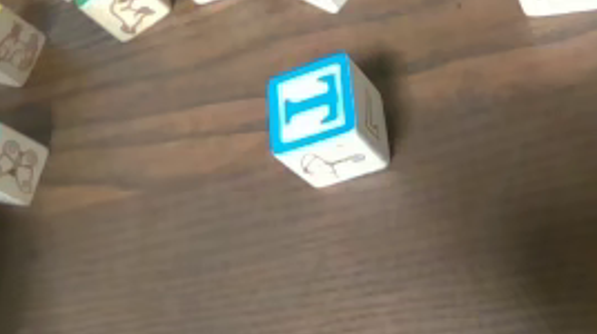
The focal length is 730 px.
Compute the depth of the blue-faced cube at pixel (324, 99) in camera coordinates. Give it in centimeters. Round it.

23 centimeters.

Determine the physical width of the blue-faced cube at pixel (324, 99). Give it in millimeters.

39 millimeters.

